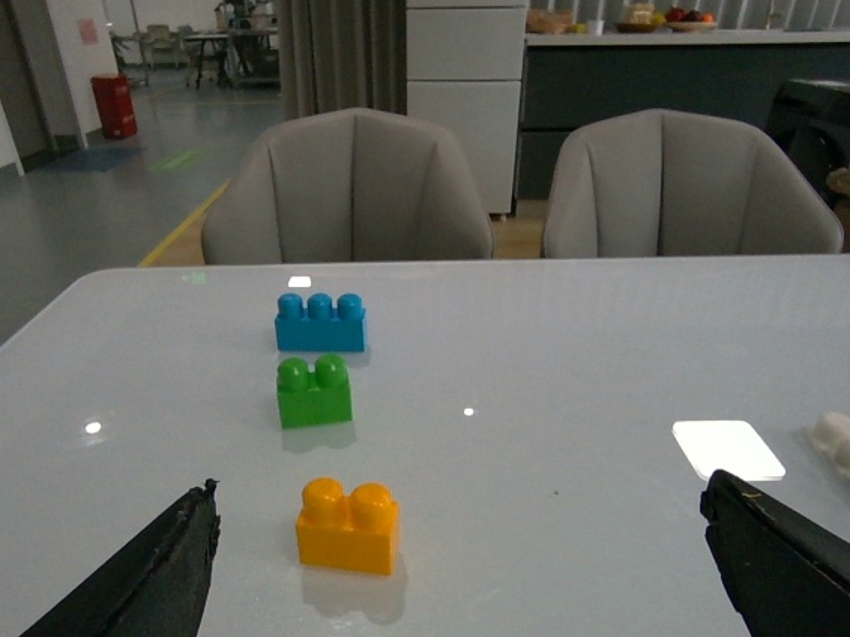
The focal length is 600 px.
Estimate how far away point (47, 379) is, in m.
0.629
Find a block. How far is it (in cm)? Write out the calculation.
Position in the image: (346, 531)
Opposite edges: (298, 518), (398, 531)
Size in pixels = sqrt((398 - 298)**2 + (531 - 518)**2) = 101 px
Actual size ~ 6.5 cm
Distance from the camera = focal length * actual size / size in pixels = 600 * 6.5 / 101 = 38.6 cm
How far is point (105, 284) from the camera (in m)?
0.835
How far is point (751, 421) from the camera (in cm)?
53.3
